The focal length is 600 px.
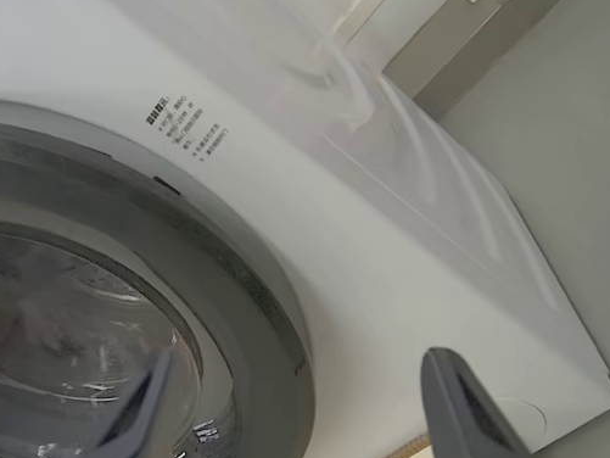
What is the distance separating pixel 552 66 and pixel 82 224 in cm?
91.2

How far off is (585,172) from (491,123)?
0.313 metres

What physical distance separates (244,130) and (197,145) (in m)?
0.032

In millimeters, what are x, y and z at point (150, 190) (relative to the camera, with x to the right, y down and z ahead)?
(-98, -24, 380)

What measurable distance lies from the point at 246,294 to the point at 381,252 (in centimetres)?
10.8

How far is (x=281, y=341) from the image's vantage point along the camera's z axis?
428mm

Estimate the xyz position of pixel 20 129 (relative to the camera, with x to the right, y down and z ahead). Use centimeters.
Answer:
(-17.2, -5.9, 36.3)

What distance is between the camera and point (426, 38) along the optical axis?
1315mm

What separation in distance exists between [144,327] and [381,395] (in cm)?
23.0

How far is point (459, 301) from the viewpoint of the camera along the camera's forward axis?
1.537ft

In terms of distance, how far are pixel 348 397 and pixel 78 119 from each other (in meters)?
0.315

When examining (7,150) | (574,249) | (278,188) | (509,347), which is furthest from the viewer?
(574,249)

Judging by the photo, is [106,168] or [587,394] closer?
[106,168]

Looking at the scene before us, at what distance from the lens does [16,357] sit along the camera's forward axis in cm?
57.6

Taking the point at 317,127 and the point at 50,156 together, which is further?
the point at 317,127

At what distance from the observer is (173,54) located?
376 mm

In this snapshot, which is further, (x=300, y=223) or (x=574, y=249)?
(x=574, y=249)

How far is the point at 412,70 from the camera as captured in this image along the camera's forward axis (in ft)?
4.217

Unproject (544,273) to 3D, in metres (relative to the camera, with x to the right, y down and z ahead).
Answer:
(0.259, 0.049, 0.660)

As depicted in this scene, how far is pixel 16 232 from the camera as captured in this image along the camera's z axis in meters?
0.407

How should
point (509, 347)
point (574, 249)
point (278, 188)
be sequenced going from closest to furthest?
point (278, 188) < point (509, 347) < point (574, 249)

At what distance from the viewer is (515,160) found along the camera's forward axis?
3.208 ft

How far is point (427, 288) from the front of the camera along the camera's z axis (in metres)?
0.462
